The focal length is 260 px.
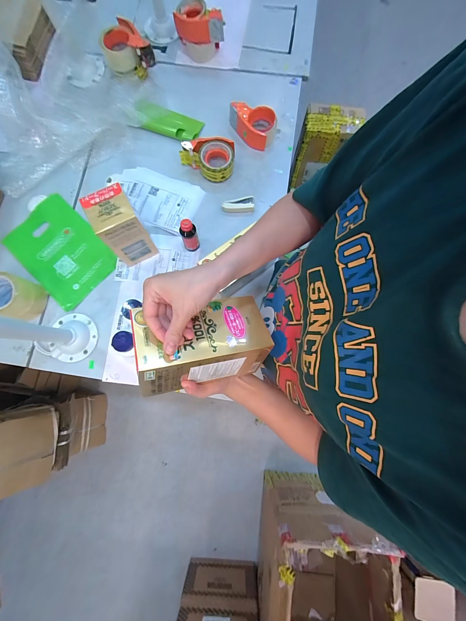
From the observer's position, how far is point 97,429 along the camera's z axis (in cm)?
130.7

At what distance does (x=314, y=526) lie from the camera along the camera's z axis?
0.820 meters

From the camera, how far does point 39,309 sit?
0.685 meters

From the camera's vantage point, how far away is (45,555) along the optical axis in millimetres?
1273

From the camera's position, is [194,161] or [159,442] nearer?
[194,161]

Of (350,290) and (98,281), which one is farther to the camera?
(98,281)

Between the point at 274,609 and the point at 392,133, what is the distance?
4.085ft

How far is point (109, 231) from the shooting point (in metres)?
0.552

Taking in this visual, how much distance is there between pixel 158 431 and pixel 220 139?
4.191ft

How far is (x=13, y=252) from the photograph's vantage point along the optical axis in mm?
733

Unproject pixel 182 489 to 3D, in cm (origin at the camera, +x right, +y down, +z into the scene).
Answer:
(-25.2, 88.8, 128.9)

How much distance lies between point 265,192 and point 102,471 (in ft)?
4.847

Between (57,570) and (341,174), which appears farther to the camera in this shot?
(57,570)

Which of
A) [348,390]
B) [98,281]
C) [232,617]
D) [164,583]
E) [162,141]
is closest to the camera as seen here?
[348,390]

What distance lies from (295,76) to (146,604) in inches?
88.82

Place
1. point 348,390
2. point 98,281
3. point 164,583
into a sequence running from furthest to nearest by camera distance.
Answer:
point 164,583 > point 98,281 > point 348,390

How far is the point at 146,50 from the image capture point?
76.4 centimetres

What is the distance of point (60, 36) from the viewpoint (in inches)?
28.14

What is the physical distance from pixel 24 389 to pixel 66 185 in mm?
860

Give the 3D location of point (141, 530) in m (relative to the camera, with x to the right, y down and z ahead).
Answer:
(-0.446, 1.069, 1.266)

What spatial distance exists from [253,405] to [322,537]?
2.202 feet

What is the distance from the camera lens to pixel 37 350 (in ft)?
2.210

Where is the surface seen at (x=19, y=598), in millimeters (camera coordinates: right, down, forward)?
(-1016, 1372, 1240)
